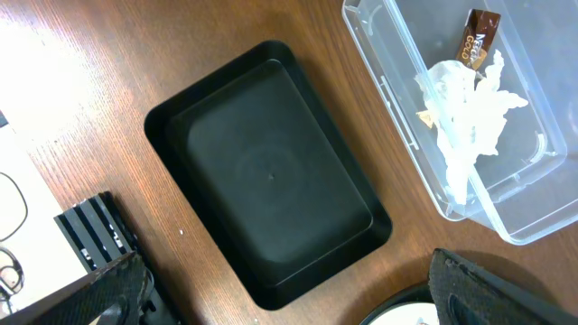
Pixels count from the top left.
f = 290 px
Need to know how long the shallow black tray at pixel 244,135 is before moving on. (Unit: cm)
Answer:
It's 28.0 centimetres long.
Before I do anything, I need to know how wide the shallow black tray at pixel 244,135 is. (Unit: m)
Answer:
Approximately 0.196 metres.
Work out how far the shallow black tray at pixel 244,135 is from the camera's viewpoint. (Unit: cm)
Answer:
Approximately 36.4 centimetres.
